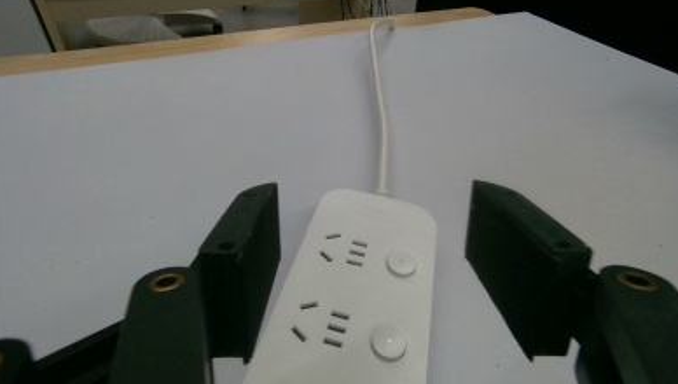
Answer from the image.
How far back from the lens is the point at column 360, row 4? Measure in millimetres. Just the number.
1621
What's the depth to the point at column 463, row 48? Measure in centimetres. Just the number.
50
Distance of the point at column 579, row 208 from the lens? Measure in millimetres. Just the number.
279
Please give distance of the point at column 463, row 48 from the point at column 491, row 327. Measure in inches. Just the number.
16
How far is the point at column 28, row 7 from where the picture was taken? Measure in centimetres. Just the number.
107
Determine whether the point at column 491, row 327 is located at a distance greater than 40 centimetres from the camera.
No
